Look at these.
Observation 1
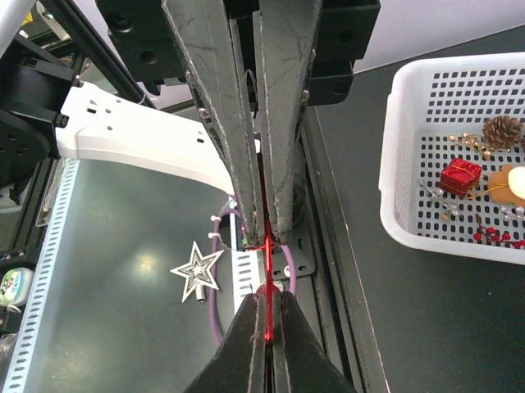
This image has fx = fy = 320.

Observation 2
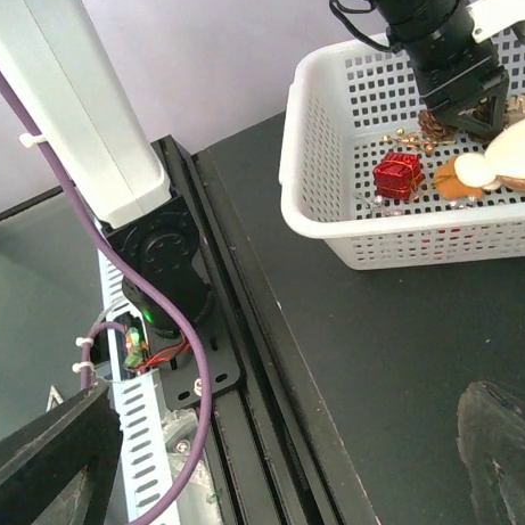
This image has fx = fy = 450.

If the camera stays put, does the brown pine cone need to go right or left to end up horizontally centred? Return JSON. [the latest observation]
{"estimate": "left"}
